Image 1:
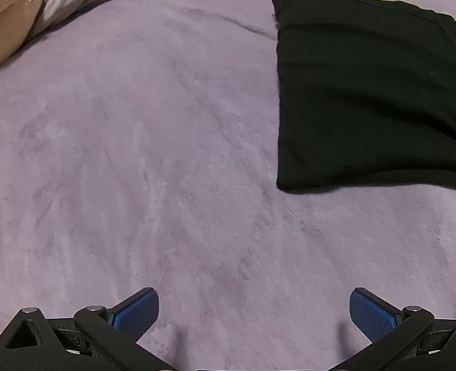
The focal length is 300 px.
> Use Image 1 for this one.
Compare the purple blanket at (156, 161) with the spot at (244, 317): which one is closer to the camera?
the spot at (244, 317)
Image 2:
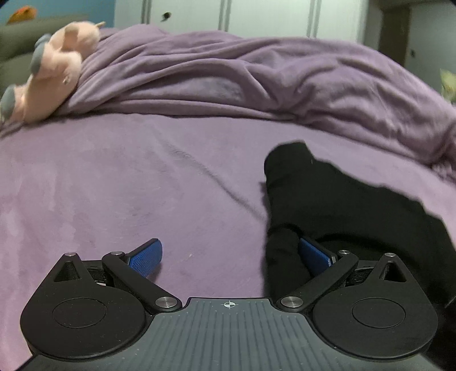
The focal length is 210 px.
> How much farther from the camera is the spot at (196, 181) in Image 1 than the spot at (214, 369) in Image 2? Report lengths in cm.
20.4 centimeters
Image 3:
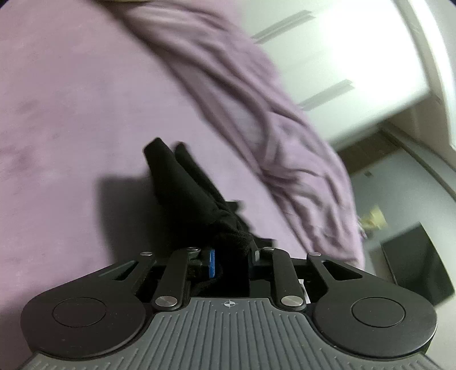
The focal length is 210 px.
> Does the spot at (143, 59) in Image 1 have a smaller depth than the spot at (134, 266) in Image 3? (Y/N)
N
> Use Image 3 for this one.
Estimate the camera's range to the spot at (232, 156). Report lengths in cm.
50.2 centimeters
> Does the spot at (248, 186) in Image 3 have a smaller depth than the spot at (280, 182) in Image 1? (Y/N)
N
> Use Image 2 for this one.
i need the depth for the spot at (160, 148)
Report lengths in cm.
31.7 centimeters
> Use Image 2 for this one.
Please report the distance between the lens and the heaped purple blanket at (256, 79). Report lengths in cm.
42.2 centimeters
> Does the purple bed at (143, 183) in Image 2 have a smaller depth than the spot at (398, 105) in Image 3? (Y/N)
Y
